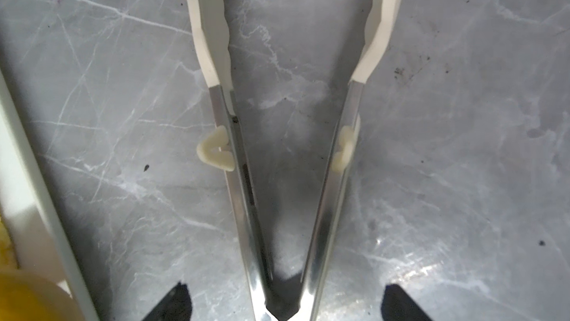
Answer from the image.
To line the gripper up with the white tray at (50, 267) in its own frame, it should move 13.9 centimetres left and 4.4 centimetres down.
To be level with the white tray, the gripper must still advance 5.1 centimetres.
